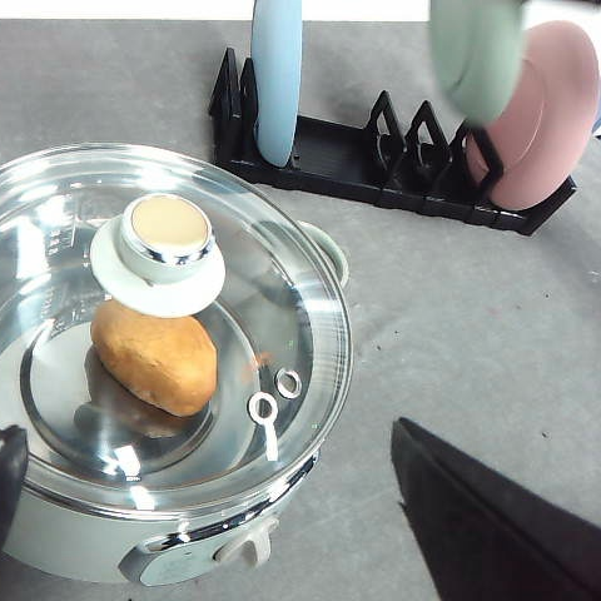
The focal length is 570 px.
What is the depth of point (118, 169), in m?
0.383
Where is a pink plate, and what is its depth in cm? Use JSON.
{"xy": [540, 113], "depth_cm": 57.2}
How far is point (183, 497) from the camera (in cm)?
26.6
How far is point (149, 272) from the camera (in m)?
0.279
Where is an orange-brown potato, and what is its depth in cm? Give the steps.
Position in the image: (154, 357)
Edges: (94, 347), (216, 373)
Size in pixels = √((216 − 94)² + (373 − 347)²) = 125 px
Physical size ≈ 8.1 cm
Depth = focal length × physical size / size in pixels = 570 × 8.1 / 125 = 36.9 cm
